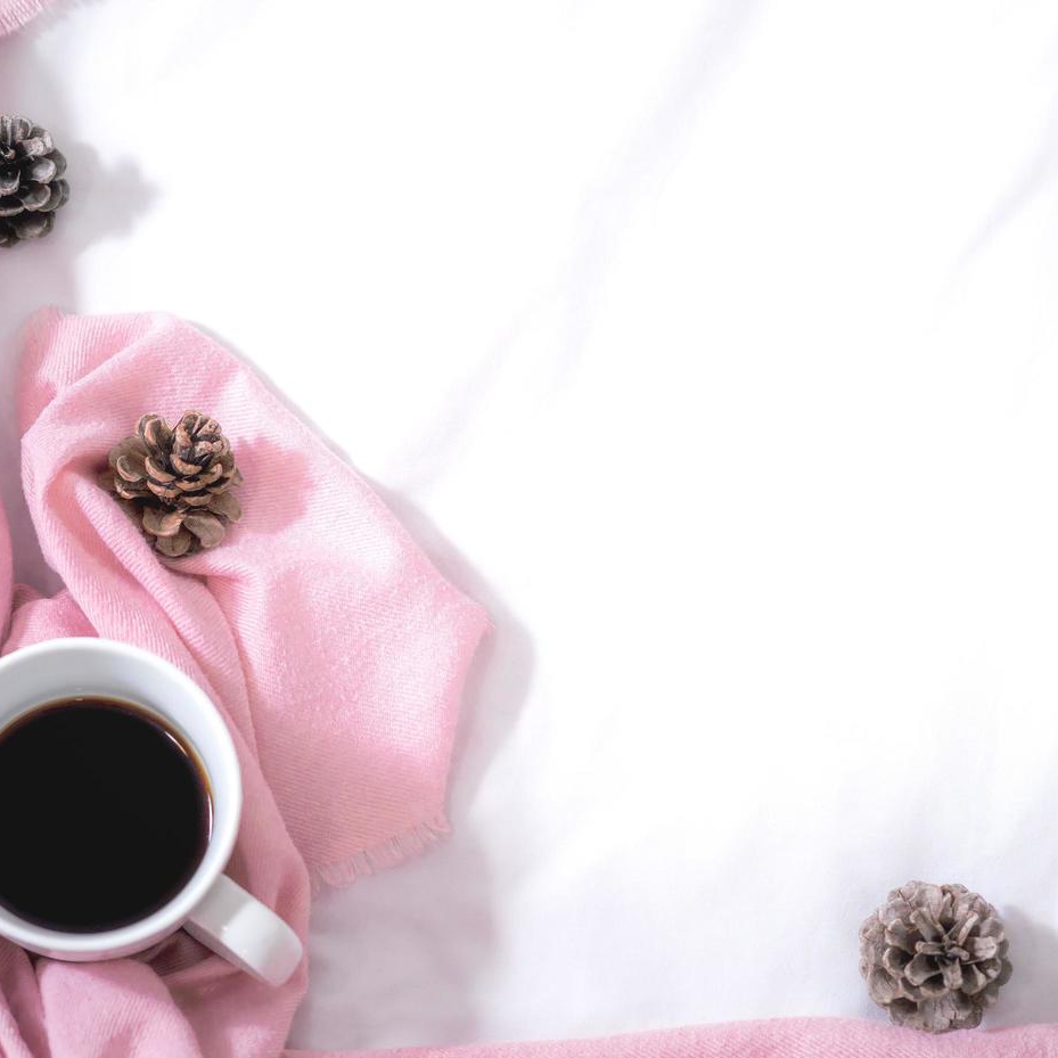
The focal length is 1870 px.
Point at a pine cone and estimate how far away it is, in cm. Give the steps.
Position in the image: (934, 956)
Opposite edges: (888, 892), (981, 1020)
Size in the image = sqrt((981 - 888)^2 + (1020 - 892)^2) = 158 px
Actual size ≈ 4.7 cm
Distance from the camera = focal length * actual size / size in the image = 1870 * 4.7 / 158 = 55.6 cm
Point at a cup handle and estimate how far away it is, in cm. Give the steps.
Position in the image: (244, 933)
Opposite edges: (202, 899), (294, 970)
Size in the image = sqrt((294 - 202)^2 + (970 - 899)^2) = 116 px
Actual size ≈ 3.1 cm
Distance from the camera = focal length * actual size / size in the image = 1870 * 3.1 / 116 = 50.0 cm
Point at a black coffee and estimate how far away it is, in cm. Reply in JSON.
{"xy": [87, 815], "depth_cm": 52.1}
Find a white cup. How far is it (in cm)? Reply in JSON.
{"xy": [194, 724], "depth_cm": 52.0}
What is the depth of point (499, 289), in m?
0.60
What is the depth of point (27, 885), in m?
0.51
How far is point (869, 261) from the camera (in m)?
0.60
